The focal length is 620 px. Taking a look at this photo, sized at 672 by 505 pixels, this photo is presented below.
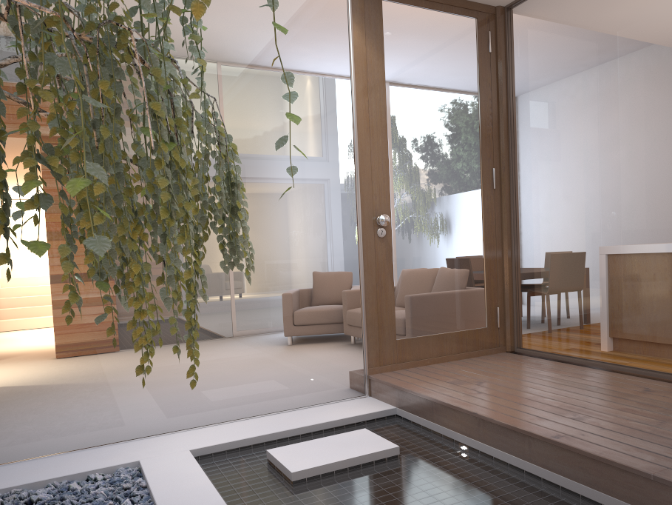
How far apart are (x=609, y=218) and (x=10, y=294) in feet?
10.1

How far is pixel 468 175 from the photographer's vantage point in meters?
4.28

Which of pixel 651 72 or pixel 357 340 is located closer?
pixel 651 72

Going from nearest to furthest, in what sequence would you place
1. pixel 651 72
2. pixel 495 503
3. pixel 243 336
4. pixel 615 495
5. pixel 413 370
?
pixel 615 495 → pixel 495 503 → pixel 651 72 → pixel 243 336 → pixel 413 370

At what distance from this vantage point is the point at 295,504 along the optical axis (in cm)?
247

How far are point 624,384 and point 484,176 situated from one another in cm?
186

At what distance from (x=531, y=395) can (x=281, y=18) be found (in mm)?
2583

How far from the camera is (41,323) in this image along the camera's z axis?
3420mm

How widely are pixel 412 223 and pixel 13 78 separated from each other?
215 cm

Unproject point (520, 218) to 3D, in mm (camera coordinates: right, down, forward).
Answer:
(1275, -252, 4251)

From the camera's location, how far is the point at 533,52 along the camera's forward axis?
4074 millimetres

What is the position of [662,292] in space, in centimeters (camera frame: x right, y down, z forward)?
(174, 20, 306)

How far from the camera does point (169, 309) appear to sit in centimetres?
124

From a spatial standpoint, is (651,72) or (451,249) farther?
(451,249)

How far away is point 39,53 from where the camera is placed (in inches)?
45.2

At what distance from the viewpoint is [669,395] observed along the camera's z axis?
8.89 ft

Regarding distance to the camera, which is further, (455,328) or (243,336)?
(455,328)

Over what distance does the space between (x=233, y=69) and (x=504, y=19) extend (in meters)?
1.91

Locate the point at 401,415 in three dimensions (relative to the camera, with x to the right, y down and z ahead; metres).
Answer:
(0.38, 0.94, 3.57)

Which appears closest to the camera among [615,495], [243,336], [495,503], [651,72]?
[615,495]

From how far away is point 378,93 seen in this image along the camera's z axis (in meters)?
4.04

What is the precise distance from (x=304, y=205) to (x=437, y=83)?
1.24 meters

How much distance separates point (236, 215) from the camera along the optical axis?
65.8 inches
